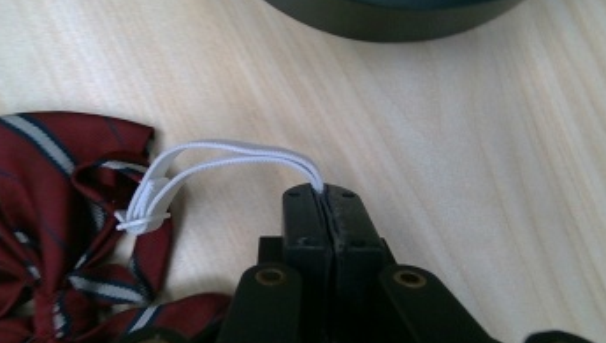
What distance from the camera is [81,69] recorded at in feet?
0.42

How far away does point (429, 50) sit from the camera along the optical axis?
0.452 ft

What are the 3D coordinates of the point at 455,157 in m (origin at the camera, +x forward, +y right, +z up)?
(0.139, 0.054, 0.005)

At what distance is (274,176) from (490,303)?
91 millimetres

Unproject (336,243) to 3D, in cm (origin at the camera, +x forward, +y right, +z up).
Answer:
(7.9, 0.7, -1.5)

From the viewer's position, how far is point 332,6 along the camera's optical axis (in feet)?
0.37

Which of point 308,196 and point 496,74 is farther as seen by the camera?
point 496,74

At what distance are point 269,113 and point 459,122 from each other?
6.7cm

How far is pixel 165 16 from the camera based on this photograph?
131mm

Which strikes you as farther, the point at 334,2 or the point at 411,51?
the point at 411,51

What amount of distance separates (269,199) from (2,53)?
0.11 metres

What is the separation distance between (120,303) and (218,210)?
0.04 m

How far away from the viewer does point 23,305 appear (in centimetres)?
12.4

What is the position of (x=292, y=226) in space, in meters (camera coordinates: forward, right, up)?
(0.084, -0.002, -0.012)

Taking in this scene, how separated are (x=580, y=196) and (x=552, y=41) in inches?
2.20

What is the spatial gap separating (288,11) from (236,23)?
0.061 feet

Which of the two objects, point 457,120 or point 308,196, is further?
point 457,120

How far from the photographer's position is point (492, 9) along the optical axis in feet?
0.39

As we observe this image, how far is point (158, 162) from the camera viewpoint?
0.12 metres

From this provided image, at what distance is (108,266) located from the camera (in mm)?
125

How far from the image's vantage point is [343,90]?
0.446 ft
